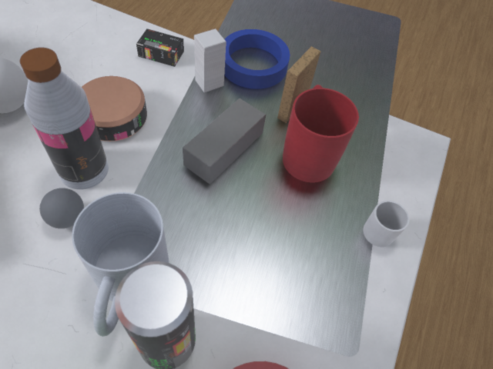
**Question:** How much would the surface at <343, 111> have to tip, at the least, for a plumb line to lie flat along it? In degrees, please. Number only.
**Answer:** 0

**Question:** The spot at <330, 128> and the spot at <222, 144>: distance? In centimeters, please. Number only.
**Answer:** 14

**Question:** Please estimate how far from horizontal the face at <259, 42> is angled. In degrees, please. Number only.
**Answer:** 90

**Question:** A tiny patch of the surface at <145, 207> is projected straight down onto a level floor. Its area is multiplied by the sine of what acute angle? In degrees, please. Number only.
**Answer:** 0

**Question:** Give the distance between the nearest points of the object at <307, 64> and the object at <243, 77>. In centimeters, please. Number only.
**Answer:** 3

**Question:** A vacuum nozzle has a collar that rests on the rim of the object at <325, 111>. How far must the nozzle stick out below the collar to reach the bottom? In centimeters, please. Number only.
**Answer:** 8

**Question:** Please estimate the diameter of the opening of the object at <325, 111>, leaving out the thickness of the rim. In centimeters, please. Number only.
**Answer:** 7

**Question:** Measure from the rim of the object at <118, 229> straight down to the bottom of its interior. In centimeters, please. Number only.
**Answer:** 8

